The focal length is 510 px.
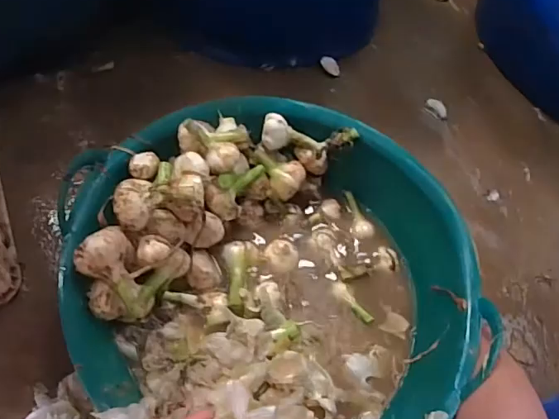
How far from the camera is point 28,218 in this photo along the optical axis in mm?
804

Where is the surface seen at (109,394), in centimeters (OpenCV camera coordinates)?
(-18.9, 20.5, 52.0)

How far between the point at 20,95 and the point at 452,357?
0.95 m

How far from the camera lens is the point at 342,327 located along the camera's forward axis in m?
0.71

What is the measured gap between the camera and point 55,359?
2.256 ft

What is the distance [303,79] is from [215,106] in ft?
1.24

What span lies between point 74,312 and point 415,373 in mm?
465

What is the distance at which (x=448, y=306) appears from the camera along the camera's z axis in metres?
0.68

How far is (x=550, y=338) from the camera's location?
0.86m

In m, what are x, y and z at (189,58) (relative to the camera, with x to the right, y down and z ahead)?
(-0.182, -0.330, 1.053)

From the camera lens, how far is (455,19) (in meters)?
1.38

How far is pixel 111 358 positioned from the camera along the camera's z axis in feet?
1.93

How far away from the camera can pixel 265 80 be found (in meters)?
1.07

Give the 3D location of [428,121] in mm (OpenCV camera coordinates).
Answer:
(336, -206, 1104)

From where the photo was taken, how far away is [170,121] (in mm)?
723
